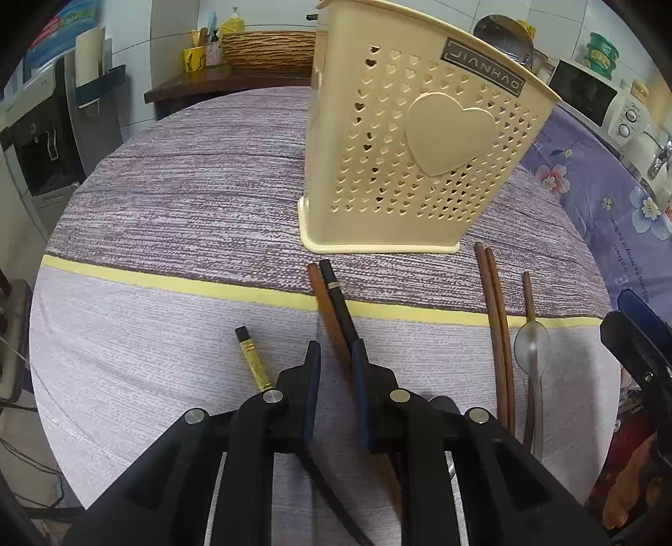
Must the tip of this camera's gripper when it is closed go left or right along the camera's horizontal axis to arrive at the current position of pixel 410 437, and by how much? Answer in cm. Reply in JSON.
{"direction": "right", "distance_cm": 2.1}

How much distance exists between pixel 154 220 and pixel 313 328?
0.16m

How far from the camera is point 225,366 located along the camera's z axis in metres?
0.12

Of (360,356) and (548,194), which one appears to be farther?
(548,194)

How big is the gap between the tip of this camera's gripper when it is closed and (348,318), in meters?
0.02

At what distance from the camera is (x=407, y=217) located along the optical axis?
161 mm

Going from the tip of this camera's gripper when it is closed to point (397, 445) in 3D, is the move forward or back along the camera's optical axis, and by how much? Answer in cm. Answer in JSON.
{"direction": "back", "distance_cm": 6.7}

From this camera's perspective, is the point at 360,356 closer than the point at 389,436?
No

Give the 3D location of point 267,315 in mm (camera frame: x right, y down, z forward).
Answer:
(-40, 19, 143)

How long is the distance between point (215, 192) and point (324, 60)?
0.15 m

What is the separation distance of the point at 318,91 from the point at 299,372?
119mm

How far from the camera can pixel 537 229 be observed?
26.5 cm

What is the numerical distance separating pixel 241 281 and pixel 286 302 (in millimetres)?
32

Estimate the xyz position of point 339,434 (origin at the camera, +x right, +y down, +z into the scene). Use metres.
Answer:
(0.001, 0.076, 0.112)

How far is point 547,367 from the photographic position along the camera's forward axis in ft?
0.49

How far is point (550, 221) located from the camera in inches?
11.30

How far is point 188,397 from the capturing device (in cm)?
10.7

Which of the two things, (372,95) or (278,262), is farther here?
(278,262)

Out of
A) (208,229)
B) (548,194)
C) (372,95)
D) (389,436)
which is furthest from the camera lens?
(548,194)

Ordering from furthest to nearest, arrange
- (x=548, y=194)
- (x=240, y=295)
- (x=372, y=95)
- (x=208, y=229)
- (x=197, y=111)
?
(x=548, y=194) → (x=197, y=111) → (x=208, y=229) → (x=240, y=295) → (x=372, y=95)

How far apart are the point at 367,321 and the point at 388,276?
0.04 meters

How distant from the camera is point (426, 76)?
0.08 meters

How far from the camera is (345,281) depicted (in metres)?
0.17

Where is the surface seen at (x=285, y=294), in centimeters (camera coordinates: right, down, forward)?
(-3.1, 0.8, 15.2)

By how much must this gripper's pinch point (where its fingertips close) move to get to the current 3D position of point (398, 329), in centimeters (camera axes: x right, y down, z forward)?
(3.8, -0.6, 2.1)

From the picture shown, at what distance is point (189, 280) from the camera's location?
0.14 m
